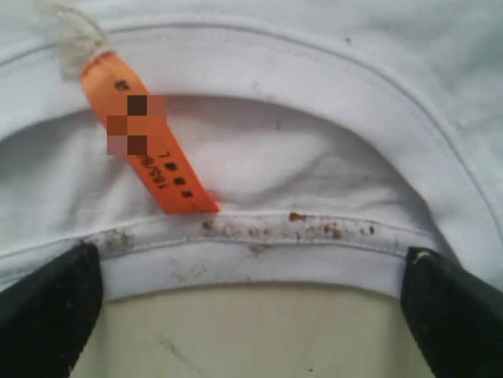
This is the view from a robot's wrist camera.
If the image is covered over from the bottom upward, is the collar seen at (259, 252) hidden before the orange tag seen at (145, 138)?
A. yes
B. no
A. yes
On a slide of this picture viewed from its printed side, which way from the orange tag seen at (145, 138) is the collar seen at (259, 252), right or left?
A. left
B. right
B. right
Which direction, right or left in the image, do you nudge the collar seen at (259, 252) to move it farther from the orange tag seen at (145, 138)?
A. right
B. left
A. right
